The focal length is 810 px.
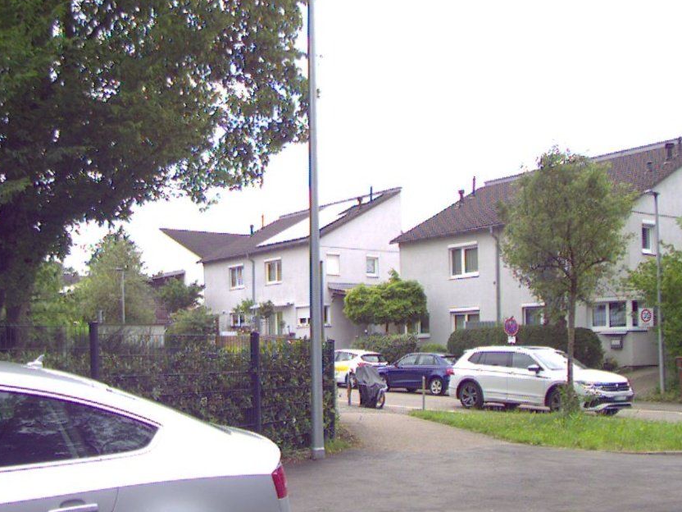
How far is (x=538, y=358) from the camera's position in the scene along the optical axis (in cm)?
2108

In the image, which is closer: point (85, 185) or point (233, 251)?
point (85, 185)

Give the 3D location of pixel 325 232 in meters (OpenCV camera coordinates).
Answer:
(-1.03, -1.19, 45.30)

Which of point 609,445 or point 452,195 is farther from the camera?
point 452,195

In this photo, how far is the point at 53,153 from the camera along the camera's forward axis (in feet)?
26.1

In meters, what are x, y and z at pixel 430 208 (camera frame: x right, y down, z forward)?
(4.23, -2.18, 42.25)

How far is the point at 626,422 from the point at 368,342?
21878 mm

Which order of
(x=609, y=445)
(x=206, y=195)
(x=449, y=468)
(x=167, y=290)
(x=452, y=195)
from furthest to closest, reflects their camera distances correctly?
(x=167, y=290)
(x=452, y=195)
(x=206, y=195)
(x=609, y=445)
(x=449, y=468)

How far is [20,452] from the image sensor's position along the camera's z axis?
3696 mm

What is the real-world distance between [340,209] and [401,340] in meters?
14.6

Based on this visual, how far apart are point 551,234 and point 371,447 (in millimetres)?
7316

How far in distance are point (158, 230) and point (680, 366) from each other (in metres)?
50.2

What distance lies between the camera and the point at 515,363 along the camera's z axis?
21.5m

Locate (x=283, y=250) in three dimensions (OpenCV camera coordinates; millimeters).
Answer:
(-3364, -310, 46293)

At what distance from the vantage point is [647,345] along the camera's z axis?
107 feet

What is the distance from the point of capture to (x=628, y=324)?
31951 mm

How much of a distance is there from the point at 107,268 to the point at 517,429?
152 feet

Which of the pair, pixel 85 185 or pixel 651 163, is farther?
pixel 651 163

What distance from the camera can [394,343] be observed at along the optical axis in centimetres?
3439

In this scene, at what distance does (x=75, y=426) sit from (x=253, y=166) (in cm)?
1168

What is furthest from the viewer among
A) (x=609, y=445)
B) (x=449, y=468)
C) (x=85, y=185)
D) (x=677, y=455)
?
(x=609, y=445)

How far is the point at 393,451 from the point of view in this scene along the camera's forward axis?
35.1ft

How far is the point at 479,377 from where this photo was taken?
22216 millimetres
